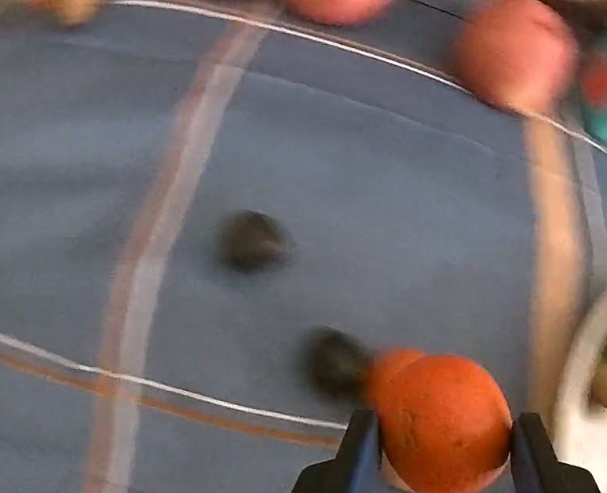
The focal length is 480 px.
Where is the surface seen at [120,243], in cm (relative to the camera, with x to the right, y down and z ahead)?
(-8.3, -0.3, 20.7)

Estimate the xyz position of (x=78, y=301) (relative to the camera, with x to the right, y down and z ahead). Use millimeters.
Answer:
(-99, 20, 193)

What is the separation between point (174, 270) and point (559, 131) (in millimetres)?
258

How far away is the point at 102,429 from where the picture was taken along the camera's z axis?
173mm

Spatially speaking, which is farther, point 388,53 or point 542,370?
point 388,53

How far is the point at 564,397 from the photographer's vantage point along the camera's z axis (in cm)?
17.7

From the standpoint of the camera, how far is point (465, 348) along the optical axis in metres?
0.211

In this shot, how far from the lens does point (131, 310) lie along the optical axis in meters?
0.196

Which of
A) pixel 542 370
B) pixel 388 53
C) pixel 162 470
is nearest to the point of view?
pixel 162 470

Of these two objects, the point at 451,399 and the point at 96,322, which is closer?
the point at 451,399

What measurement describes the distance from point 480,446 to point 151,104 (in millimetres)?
221

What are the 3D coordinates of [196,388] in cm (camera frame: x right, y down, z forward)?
(-4.5, 5.5, 18.7)

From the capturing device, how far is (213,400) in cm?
18.6

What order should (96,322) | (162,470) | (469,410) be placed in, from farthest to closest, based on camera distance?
(96,322)
(162,470)
(469,410)

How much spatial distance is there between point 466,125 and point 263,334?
171 mm

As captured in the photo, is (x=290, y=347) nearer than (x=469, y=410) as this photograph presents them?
No

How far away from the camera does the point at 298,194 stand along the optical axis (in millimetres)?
231

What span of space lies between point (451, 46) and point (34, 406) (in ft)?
1.055

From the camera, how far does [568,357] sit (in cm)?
21.7

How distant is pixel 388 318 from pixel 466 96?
0.159m

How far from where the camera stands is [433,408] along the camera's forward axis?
4.00 inches

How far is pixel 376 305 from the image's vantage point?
8.42 inches

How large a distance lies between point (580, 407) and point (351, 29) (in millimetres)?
266
